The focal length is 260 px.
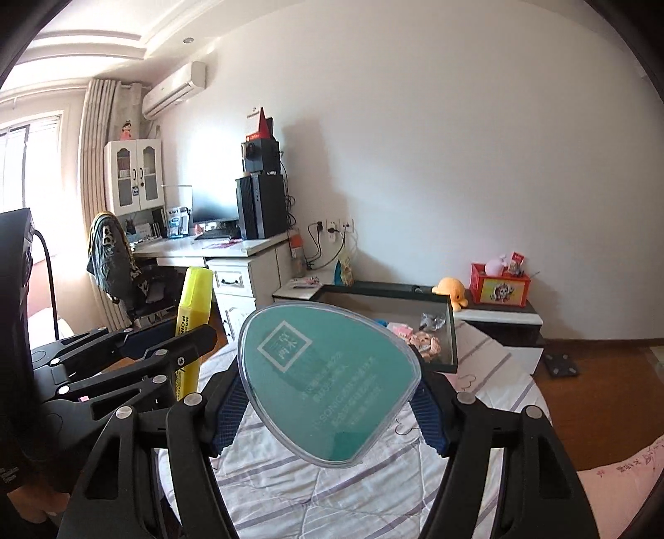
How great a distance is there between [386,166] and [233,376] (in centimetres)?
148.6

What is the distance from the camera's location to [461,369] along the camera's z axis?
0.35 metres

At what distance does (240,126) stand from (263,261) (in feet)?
3.62

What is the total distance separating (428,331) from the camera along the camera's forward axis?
1.504ft

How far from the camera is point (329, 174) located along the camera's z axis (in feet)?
4.81

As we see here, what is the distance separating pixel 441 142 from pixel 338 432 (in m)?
1.53

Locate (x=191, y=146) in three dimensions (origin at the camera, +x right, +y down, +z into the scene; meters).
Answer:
(-1.180, -1.195, 1.753)

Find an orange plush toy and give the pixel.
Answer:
[450,288]

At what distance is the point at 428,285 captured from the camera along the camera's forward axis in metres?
1.48

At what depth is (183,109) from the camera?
65.26 inches

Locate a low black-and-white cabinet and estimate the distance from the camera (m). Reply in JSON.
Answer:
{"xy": [498, 319], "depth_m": 1.031}

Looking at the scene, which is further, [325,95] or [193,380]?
[325,95]

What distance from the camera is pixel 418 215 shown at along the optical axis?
1.37 metres

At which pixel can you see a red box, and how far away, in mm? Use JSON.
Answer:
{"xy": [500, 290], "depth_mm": 1135}

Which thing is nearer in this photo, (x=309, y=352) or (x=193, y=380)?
(x=309, y=352)

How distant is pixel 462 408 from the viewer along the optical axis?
0.221 feet

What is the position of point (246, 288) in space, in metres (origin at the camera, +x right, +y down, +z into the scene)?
(-0.416, 0.025, 1.272)

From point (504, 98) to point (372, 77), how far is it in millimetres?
817

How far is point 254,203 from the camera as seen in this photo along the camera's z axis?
52.36 inches

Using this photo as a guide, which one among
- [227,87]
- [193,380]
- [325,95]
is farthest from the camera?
[227,87]
